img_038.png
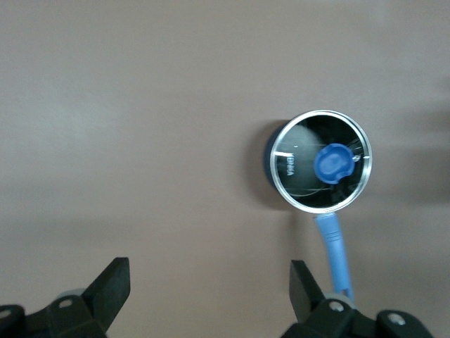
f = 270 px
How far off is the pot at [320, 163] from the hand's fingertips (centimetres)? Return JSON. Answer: {"answer_cm": 28.9}
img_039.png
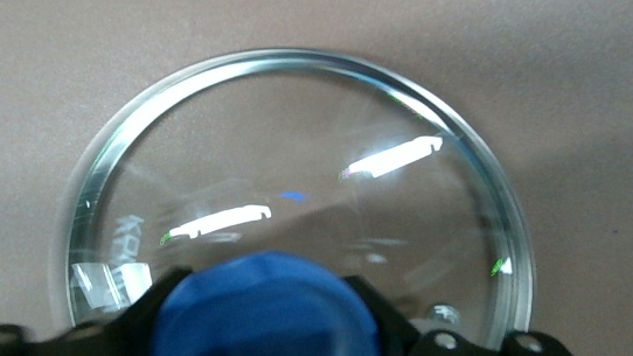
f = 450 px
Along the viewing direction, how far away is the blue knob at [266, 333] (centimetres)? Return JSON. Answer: {"answer_cm": 11.9}
